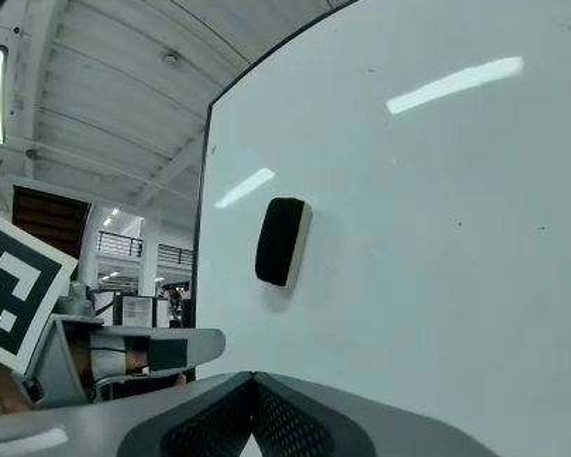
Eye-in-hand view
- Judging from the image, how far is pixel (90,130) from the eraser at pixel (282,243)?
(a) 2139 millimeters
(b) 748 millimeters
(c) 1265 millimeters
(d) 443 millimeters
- a
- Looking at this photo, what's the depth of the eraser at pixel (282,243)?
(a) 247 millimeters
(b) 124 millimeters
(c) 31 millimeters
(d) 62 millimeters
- a
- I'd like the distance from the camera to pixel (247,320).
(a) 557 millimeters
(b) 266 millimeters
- b
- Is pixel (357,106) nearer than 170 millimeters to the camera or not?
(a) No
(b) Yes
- a
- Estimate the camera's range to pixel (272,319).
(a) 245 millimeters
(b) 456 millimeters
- a
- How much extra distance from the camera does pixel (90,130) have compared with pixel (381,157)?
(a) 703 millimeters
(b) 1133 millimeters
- b
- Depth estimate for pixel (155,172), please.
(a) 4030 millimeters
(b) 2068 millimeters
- b
